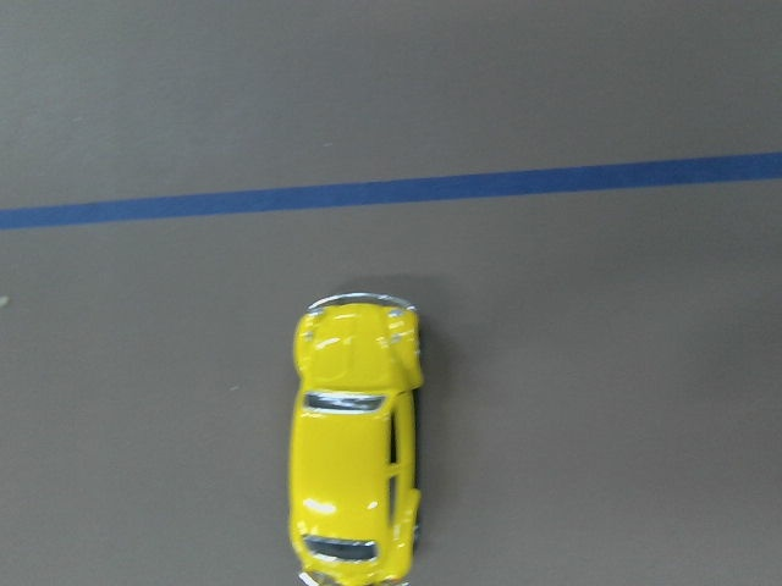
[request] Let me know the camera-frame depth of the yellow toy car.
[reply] 19.3 centimeters.
